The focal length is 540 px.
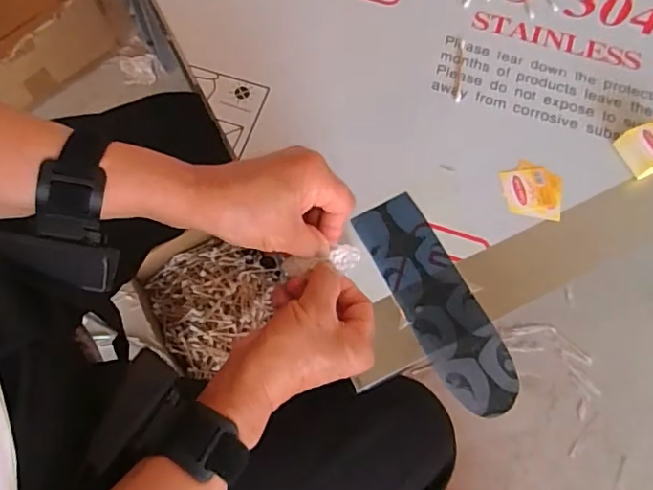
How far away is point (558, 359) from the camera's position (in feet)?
2.961

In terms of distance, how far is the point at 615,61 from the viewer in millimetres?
545

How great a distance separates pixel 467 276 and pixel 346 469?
0.185 metres

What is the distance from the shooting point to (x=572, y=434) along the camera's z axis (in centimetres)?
86.7

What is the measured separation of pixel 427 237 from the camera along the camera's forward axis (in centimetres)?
47.1

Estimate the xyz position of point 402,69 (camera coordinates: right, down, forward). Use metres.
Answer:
(0.074, -0.170, 0.526)

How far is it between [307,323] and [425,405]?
20.9cm

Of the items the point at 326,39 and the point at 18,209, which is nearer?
the point at 18,209

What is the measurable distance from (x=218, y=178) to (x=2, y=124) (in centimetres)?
12.1

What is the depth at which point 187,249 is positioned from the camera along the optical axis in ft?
2.921

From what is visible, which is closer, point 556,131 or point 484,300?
point 484,300

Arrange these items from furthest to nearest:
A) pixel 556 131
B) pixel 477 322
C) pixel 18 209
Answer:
pixel 556 131
pixel 477 322
pixel 18 209

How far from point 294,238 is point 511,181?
24.3 cm

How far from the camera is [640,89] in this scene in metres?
0.538

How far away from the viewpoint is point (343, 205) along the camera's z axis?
0.357 meters

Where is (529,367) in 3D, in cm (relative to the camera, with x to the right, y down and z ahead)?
(32.9, 20.1, 89.9)

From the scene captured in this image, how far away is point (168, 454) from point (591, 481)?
30.60 inches

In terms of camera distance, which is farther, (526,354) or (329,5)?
(526,354)

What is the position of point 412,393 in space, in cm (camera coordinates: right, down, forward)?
(7.9, 13.7, 50.0)

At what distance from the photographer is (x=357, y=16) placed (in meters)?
0.550

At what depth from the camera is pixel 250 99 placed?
506mm

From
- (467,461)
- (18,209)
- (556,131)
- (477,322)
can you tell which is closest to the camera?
(18,209)

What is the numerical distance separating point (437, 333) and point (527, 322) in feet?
1.778
